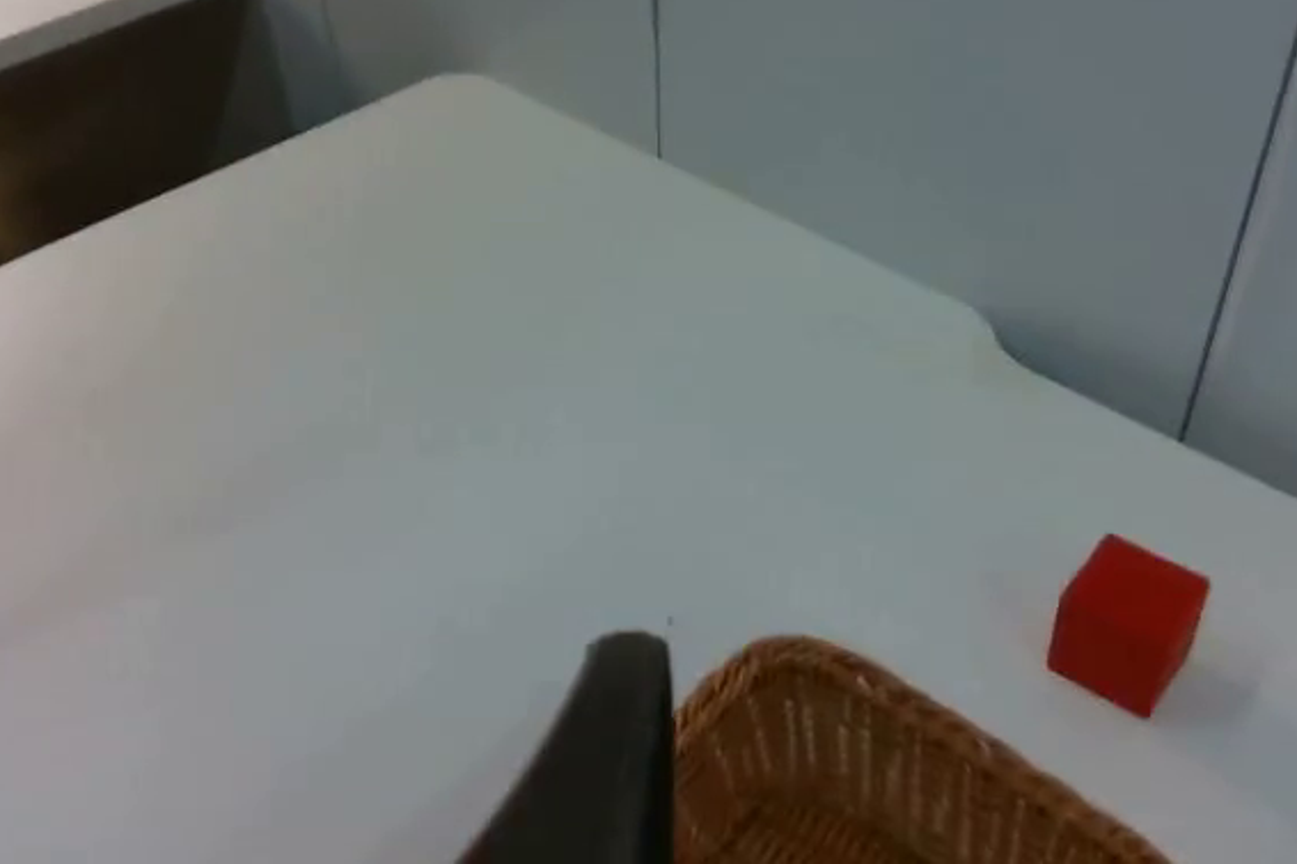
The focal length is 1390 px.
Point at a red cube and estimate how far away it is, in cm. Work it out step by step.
Position in the image: (1128, 622)
Edges: (1091, 691), (1159, 556)
Size in pixels = sqrt((1159 - 1091)^2 + (691 - 556)^2) = 151 px
Actual size ≈ 6.7 cm
Distance from the camera = focal length * actual size / size in pixels = 1390 * 6.7 / 151 = 61.7 cm
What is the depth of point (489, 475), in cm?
73.6
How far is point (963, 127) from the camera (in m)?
0.79
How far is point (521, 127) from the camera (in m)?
1.03
